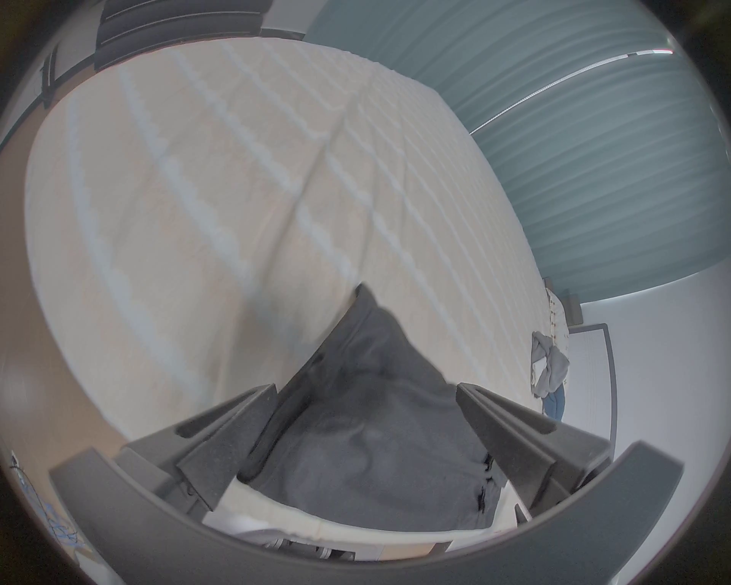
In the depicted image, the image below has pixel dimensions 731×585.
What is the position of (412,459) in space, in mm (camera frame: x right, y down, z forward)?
(50, 173, 163)

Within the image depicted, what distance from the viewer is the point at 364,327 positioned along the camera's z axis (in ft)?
0.55

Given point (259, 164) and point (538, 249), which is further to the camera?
point (538, 249)

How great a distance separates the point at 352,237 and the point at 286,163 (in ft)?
0.31

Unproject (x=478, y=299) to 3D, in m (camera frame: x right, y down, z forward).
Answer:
(0.209, 0.013, 0.328)

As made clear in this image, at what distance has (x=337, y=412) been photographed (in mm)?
139

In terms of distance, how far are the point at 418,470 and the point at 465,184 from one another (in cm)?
59.5

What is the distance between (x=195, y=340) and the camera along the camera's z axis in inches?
3.83

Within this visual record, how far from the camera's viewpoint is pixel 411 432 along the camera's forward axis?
0.559ft

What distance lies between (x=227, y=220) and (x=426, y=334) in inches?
8.87

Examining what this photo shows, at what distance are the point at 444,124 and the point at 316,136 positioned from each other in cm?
65.5

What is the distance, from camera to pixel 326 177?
0.600ft

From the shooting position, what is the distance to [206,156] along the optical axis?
0.374 ft

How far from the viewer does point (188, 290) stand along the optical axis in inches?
3.93

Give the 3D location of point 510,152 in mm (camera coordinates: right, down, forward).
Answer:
(1000, -956, 966)

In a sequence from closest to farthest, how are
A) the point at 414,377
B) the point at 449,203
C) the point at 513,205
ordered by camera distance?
the point at 414,377 < the point at 449,203 < the point at 513,205

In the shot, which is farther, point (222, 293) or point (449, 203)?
point (449, 203)

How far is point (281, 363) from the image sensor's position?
0.13 metres

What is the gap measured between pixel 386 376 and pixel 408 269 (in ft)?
0.40

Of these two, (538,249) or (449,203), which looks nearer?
(449,203)

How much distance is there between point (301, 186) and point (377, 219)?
0.294 ft

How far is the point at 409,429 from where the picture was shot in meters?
0.17

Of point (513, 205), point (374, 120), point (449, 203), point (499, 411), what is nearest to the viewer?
point (499, 411)
